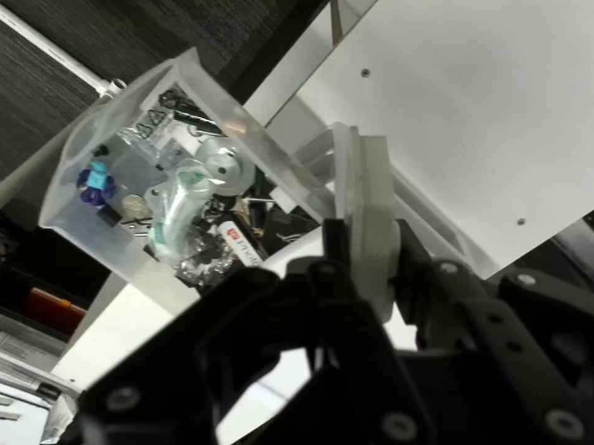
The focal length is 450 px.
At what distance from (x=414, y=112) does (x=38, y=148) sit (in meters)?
1.320

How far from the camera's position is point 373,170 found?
15.0cm

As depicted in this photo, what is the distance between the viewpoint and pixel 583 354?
0.369ft

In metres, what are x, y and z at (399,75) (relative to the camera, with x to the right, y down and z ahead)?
(0.088, -0.126, 0.393)

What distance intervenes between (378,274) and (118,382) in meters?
0.090

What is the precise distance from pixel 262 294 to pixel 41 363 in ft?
3.617

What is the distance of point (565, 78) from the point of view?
0.387m

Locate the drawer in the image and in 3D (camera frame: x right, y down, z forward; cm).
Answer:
(225,114), at (-4.3, -6.5, 27.4)

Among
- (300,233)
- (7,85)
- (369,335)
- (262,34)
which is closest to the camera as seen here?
(369,335)

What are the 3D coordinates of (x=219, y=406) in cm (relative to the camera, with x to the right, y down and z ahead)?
(-1.7, 4.0, 9.8)

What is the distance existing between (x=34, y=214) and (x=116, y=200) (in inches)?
54.04

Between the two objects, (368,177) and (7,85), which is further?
(7,85)

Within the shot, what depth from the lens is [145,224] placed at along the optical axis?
0.356 metres

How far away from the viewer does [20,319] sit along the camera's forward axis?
3.464ft

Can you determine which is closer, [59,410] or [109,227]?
[109,227]

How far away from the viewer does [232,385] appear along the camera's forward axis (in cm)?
10.9

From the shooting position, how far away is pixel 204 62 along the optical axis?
1189 millimetres

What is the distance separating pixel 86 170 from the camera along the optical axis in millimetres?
331
